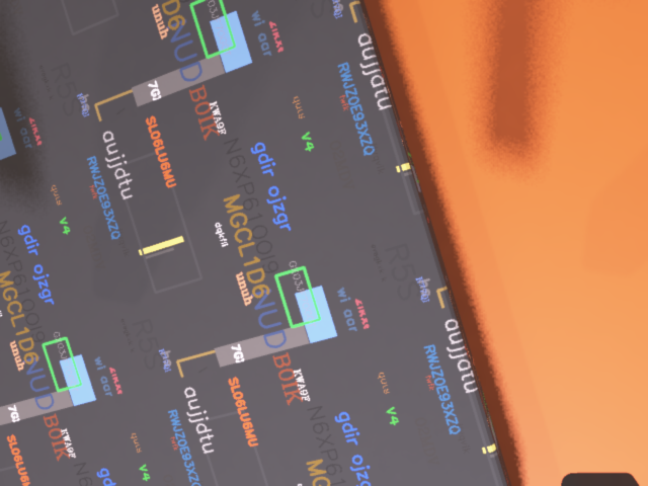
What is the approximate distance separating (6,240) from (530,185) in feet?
0.459

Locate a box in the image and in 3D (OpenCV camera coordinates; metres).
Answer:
(221,256), at (-0.025, 0.003, 0.143)

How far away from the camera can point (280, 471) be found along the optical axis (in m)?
0.145

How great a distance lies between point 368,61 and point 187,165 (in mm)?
50

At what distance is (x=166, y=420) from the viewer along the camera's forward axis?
150 mm

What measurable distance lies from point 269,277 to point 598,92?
9.7 cm

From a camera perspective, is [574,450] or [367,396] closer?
[367,396]

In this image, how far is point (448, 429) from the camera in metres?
0.136

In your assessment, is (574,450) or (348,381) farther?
(574,450)

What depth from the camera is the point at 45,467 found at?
0.159 meters

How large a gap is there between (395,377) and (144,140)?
0.275 feet

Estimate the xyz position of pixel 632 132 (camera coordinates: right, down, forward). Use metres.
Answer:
(0.079, -0.029, 0.150)

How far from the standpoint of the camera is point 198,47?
13.9 cm

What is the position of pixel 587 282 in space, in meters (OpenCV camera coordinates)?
(0.070, 0.011, 0.156)

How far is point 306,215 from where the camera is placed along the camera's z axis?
0.452 feet

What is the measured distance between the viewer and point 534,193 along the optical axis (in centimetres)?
15.7

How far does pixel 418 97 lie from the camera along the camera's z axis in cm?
16.0
